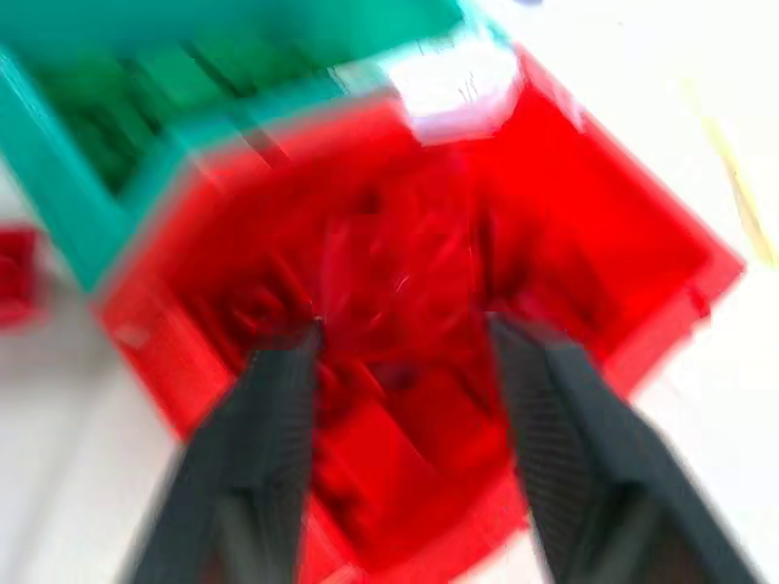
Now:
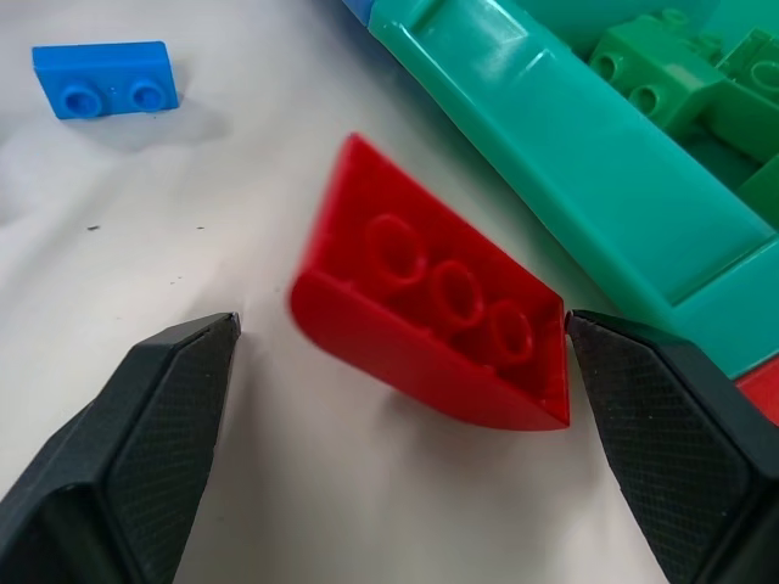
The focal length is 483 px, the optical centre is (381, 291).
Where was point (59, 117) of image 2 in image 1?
out of view
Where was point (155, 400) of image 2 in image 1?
on the gripper
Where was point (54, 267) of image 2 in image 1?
out of view
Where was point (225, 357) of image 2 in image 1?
on the gripper
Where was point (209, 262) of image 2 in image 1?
out of view
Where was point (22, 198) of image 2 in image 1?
out of view
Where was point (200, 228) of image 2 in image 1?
out of view
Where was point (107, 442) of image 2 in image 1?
on the gripper
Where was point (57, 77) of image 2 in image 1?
out of view
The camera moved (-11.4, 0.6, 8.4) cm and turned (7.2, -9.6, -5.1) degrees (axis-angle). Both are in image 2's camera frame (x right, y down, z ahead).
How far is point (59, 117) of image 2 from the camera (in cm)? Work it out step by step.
Same point in image 1: out of view, so can't triangulate
Depth by eye ~ 12.6 cm
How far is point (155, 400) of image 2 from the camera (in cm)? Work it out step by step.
Same point in image 1: it moves with the camera, so can't triangulate
Depth by eye ~ 6.4 cm
